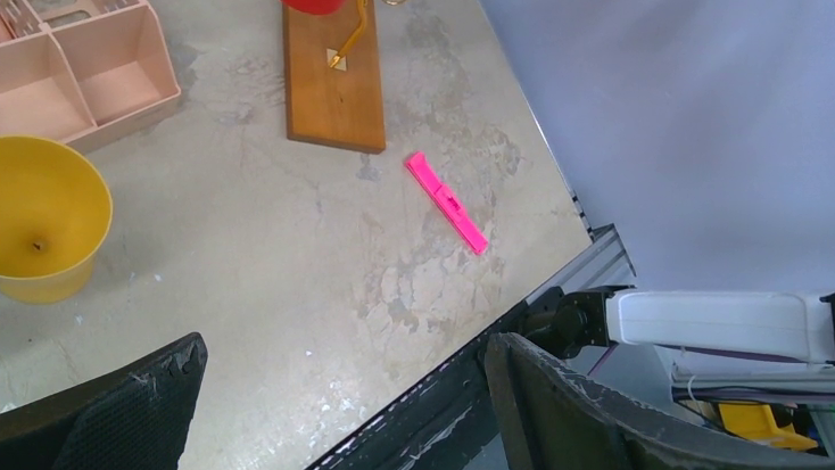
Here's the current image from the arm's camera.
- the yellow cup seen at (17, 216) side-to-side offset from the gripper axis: Left 24 cm.
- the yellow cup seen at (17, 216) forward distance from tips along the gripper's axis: 16 cm.
